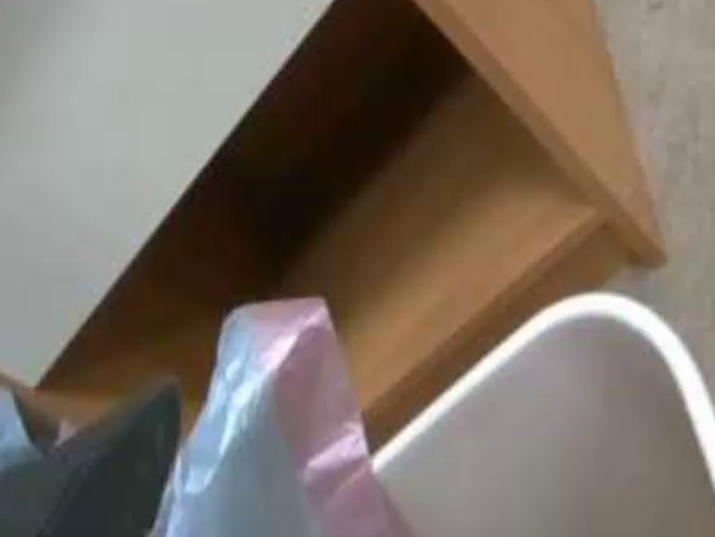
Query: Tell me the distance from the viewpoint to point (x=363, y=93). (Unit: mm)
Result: 844 mm
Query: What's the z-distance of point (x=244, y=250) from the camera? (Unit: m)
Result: 0.848 m
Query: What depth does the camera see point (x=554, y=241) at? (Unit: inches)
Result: 22.5 in
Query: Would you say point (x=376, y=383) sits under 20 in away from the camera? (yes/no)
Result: No
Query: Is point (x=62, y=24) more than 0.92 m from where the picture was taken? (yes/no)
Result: No
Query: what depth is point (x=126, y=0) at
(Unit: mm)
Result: 442 mm
